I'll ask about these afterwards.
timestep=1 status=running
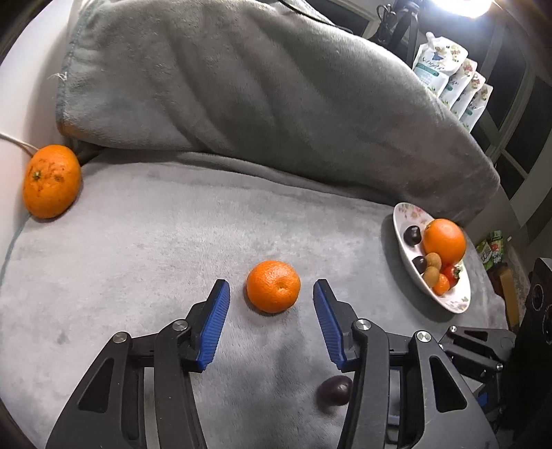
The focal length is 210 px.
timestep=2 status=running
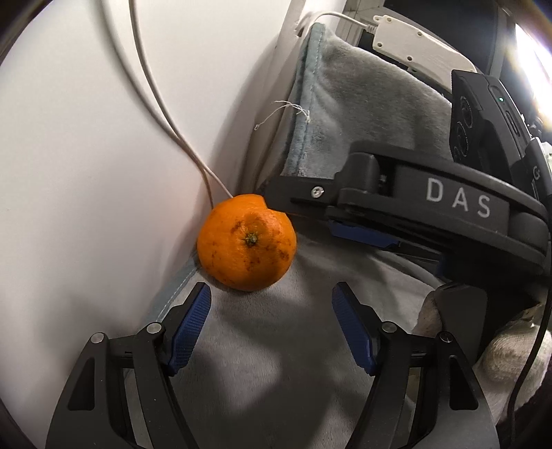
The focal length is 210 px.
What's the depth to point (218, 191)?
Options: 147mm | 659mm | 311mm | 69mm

147mm

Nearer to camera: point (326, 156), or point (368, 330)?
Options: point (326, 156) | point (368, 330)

point (368, 330)

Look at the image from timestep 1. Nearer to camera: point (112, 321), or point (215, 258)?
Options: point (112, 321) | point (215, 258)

point (112, 321)

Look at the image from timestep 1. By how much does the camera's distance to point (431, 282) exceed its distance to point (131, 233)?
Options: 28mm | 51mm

51mm

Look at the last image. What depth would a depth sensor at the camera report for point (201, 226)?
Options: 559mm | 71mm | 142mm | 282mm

142mm

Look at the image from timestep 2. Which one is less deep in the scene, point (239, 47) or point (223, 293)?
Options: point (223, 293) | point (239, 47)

point (239, 47)

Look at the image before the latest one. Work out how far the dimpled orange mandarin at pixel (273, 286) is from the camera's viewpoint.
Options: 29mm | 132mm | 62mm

132mm

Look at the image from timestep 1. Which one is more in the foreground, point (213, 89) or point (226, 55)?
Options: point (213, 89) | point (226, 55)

point (226, 55)

